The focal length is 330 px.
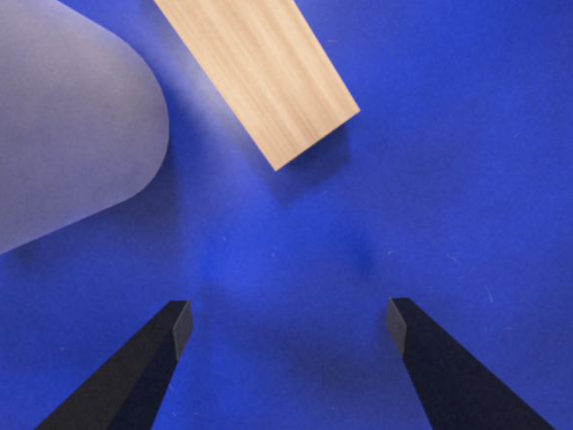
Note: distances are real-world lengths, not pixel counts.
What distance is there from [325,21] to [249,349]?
14.9 centimetres

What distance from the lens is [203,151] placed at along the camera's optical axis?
0.140 metres

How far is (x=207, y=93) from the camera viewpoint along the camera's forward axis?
13.4 cm

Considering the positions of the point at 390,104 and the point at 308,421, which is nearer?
the point at 390,104

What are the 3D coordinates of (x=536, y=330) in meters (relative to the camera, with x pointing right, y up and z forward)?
(0.125, -0.058, 0.163)

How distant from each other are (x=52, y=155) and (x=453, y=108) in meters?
0.140

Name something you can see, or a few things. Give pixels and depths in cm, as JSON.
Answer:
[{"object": "block", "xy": [261, 62], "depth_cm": 10.5}]

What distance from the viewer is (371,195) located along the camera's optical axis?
145mm

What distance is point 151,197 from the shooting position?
144 millimetres

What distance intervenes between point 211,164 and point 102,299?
84 millimetres

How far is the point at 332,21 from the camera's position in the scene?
0.129 metres

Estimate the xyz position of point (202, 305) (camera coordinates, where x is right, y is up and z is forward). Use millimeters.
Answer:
(-41, -44, 157)

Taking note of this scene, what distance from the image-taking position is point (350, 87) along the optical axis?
0.441 feet

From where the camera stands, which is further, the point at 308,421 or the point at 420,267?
the point at 308,421

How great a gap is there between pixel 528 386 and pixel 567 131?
129 mm

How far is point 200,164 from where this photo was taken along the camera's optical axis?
141mm

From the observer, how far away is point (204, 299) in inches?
6.15
